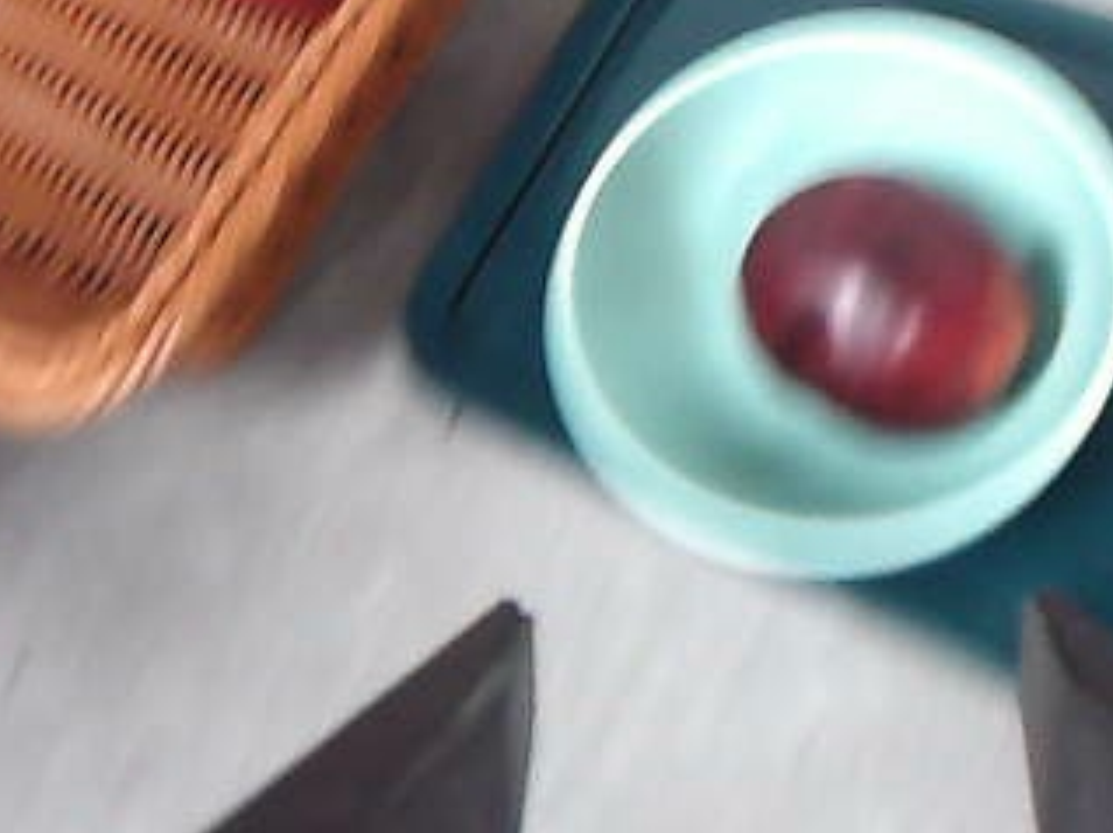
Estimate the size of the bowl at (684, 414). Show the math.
Actual size: about 12.2 cm
Edges: (751, 567), (934, 19)
Size in pixels = sqrt((934 - 751)^2 + (567 - 19)^2) = 578 px
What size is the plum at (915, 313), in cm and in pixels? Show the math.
Actual size: about 6.1 cm
Edges: (758, 235), (1021, 366)
Size in pixels = sqrt((1021 - 758)^2 + (366 - 235)^2) = 294 px
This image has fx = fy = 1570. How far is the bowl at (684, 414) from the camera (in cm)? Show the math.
Distance from the camera = focal length * actual size / size in pixels = 1570 * 12.2 / 578 = 33.1 cm
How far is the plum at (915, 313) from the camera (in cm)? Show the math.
Distance from the camera = focal length * actual size / size in pixels = 1570 * 6.1 / 294 = 32.6 cm
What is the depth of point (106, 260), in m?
0.422
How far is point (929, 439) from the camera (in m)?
0.337
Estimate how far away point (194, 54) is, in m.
0.443
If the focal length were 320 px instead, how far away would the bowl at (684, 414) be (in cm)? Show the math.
Distance from the camera = focal length * actual size / size in pixels = 320 * 12.2 / 578 = 6.8 cm
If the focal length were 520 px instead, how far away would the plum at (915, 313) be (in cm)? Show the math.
Distance from the camera = focal length * actual size / size in pixels = 520 * 6.1 / 294 = 10.8 cm
